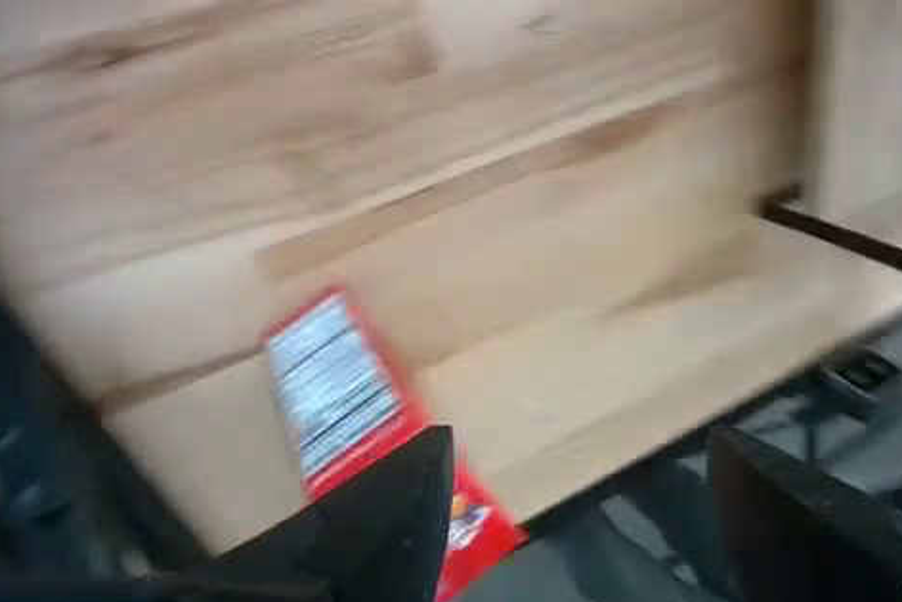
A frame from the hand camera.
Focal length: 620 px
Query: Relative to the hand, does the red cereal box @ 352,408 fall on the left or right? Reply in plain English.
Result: To line up with the red cereal box @ 352,408, the gripper must shift left.
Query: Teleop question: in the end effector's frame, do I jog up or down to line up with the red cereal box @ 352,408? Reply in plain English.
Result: For pointing at the red cereal box @ 352,408, the required vertical shift in the end effector's frame is down.
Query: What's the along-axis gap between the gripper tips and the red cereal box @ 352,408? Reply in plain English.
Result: Ignoring sideways offset, the red cereal box @ 352,408 is ahead of the fingertips along the tool axis by 9.4 cm.
